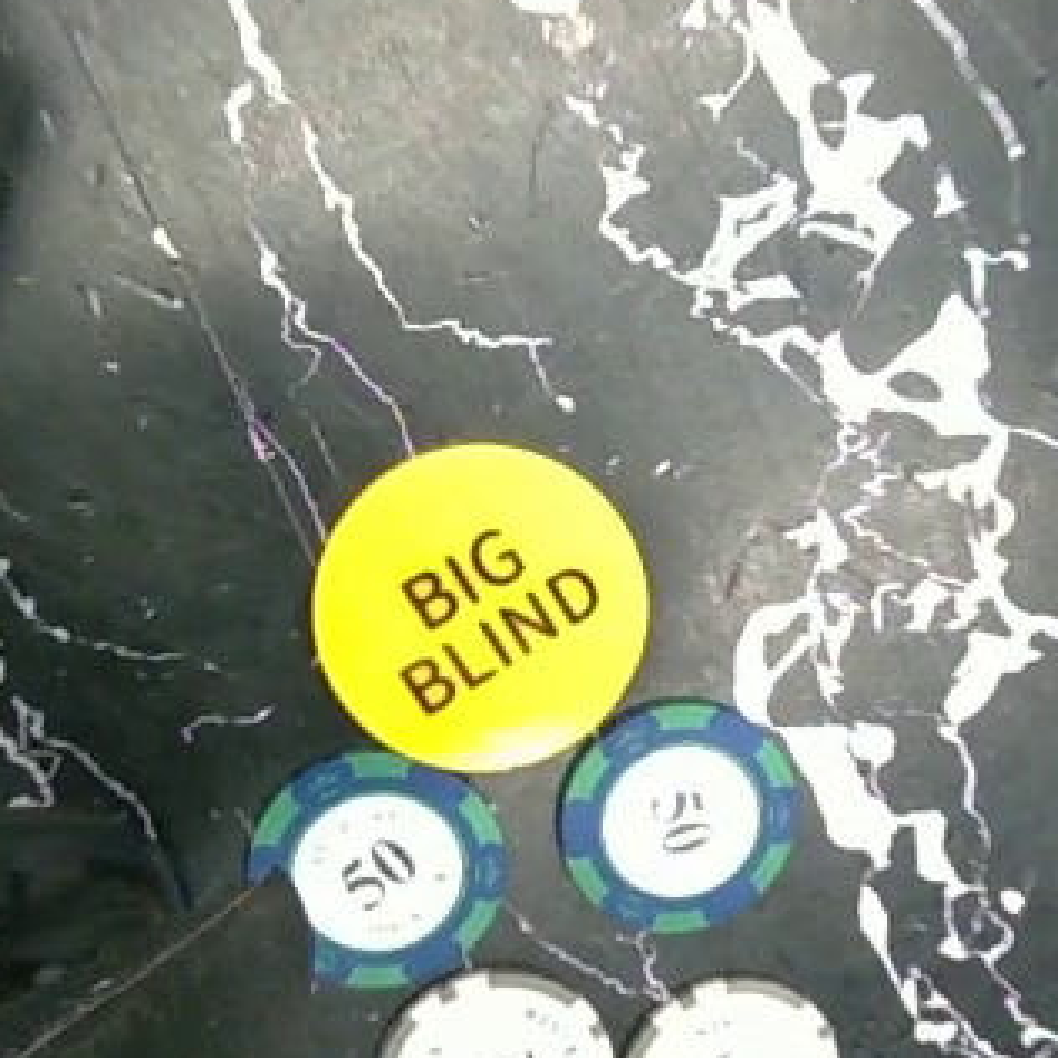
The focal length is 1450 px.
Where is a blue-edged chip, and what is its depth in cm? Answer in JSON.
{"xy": [383, 842], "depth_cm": 22.8}
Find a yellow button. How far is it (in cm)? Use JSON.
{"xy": [483, 567], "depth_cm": 21.6}
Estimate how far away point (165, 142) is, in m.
0.19
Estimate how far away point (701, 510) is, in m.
0.23
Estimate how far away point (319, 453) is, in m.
0.21
